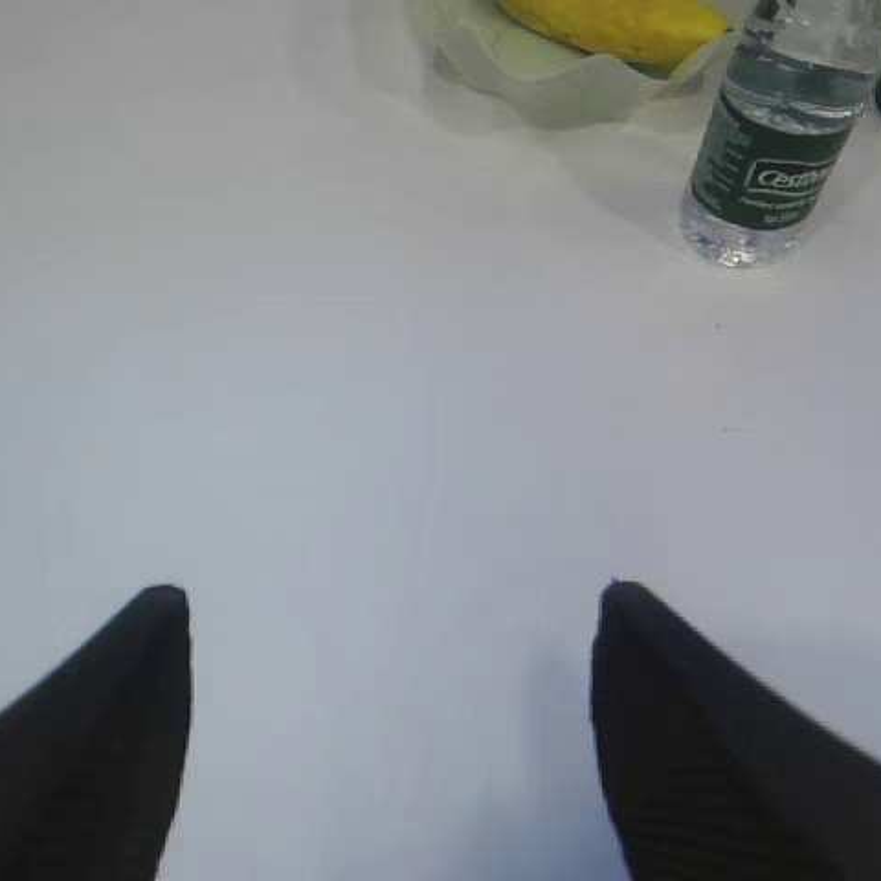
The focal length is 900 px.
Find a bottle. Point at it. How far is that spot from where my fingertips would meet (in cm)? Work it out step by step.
Where the fingertips would meet: pixel (391, 648), depth ≈ 12.0 cm
Bottle: pixel (779, 131), depth ≈ 39.1 cm
Forward = object depth − fingertip depth = 39.1 − 12.0 = 27.1 cm
Right of the fingertips ≈ 17.1 cm
Down from the fingertips ≈ -15.2 cm
Straight-line distance = √(forward² + right² + down²) = √(27.1² + 17.1² + (-15.2)²) = 35.5 cm
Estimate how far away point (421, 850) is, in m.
0.305
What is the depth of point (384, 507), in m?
0.383
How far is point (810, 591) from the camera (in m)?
0.357
